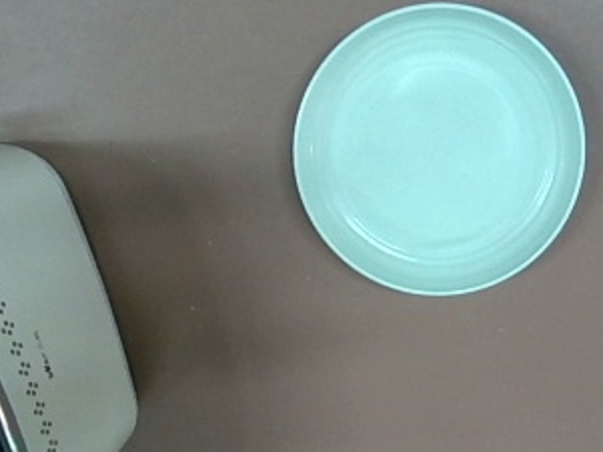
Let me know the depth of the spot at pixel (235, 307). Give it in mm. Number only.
604
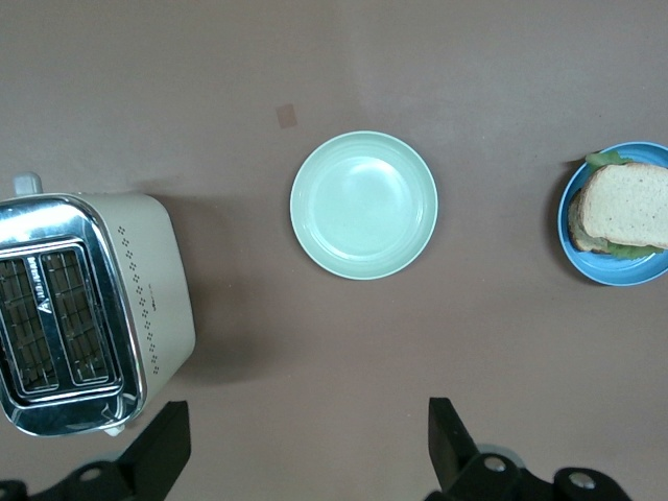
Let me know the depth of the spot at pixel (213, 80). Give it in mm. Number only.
541
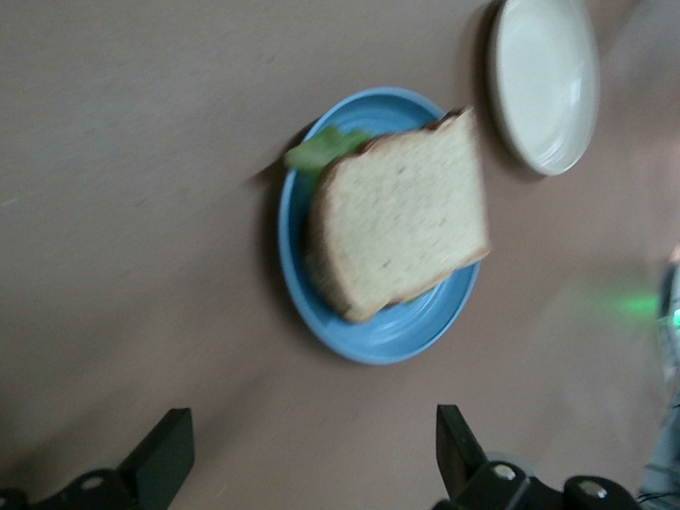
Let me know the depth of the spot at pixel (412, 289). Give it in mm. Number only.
287
